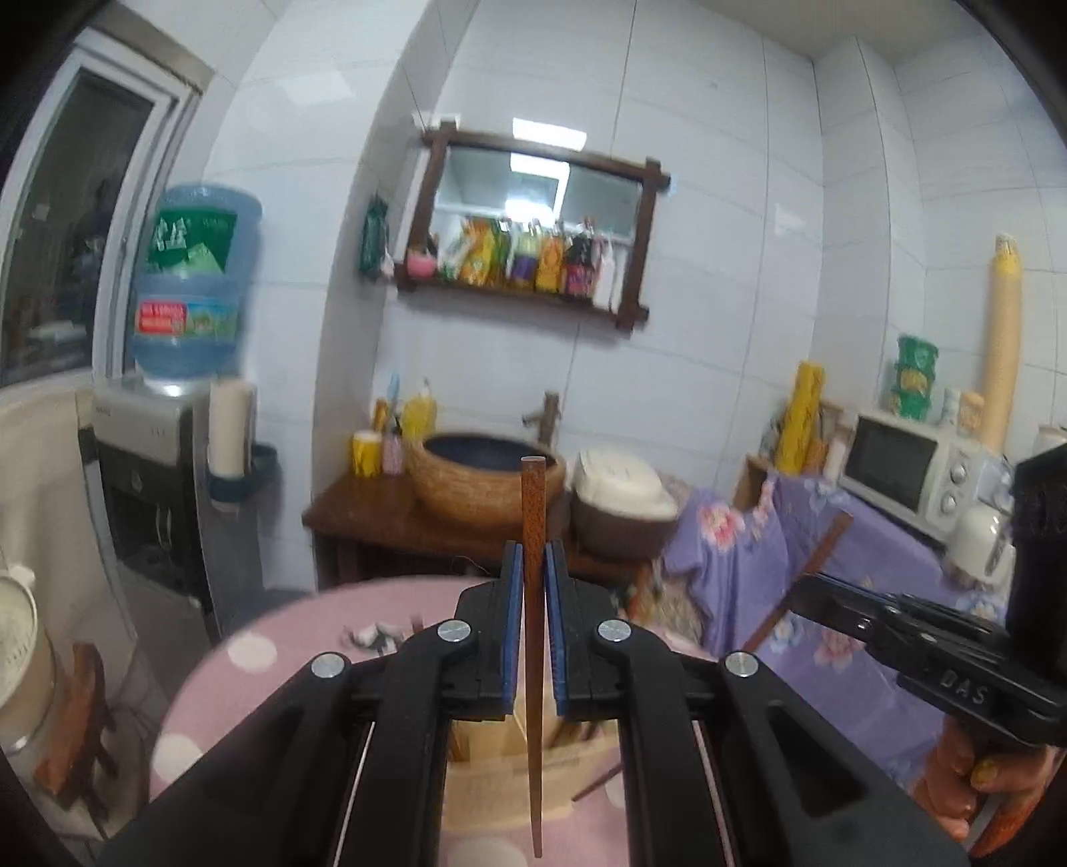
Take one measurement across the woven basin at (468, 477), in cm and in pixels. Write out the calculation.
Actual size: about 35.3 cm
Edge pixels: (408, 470), (561, 492)
Apparent size = sqrt((561 - 408)^2 + (492 - 470)^2) = 155 px
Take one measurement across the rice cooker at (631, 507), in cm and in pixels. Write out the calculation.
Actual size: about 23.2 cm
Edge pixels: (572, 499), (678, 514)
Apparent size = sqrt((678 - 572)^2 + (514 - 499)^2) = 107 px
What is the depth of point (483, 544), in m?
0.834
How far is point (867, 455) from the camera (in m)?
0.864
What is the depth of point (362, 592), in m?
0.584
